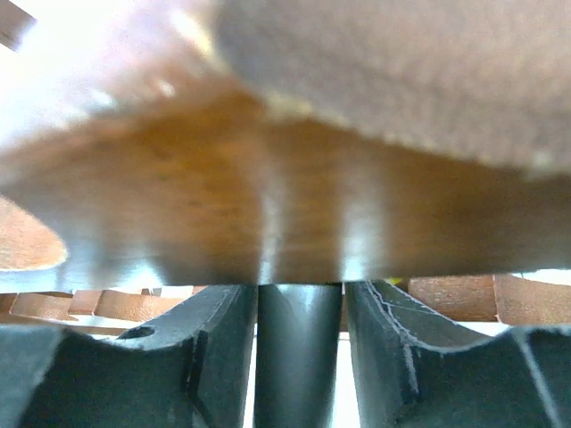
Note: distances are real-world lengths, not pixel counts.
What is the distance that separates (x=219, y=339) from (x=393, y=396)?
3.4 cm

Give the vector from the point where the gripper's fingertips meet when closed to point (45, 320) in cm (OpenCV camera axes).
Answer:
(-16.9, 5.5, 12.0)

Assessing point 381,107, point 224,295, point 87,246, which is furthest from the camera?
point 224,295

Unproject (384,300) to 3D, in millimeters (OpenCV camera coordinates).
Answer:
(24, 21, 93)

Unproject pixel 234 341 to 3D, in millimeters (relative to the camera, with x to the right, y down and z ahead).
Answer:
(-12, 30, 91)

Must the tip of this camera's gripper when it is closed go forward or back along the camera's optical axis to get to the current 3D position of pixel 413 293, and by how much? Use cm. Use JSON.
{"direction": "back", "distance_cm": 3.4}

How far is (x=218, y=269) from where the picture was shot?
0.245 feet

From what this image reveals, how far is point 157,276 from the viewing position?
8.1 centimetres

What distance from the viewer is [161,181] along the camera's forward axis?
4.8 cm

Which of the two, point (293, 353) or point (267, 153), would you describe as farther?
point (293, 353)

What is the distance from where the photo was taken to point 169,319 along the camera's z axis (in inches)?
3.30

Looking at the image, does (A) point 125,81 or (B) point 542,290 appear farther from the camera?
(B) point 542,290

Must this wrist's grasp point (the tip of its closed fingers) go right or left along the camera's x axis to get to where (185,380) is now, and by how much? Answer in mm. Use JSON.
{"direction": "left", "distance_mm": 20}

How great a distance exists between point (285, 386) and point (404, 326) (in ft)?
0.142

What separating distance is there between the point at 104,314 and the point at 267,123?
20.5 centimetres

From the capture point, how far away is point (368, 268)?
0.067 meters

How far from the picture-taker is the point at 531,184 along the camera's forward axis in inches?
1.60

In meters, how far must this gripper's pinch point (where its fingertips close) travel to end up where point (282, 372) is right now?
0.053

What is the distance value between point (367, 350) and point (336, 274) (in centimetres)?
2.9

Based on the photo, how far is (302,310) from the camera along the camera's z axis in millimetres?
102

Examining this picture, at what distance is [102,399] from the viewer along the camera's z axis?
40mm

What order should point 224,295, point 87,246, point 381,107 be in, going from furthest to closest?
point 224,295 → point 87,246 → point 381,107

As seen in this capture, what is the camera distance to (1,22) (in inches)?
11.51

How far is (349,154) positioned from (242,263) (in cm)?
3.7

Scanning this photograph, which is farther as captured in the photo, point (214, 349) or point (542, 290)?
point (542, 290)

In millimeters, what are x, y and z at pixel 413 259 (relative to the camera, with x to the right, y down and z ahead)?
(21, 7, 61)
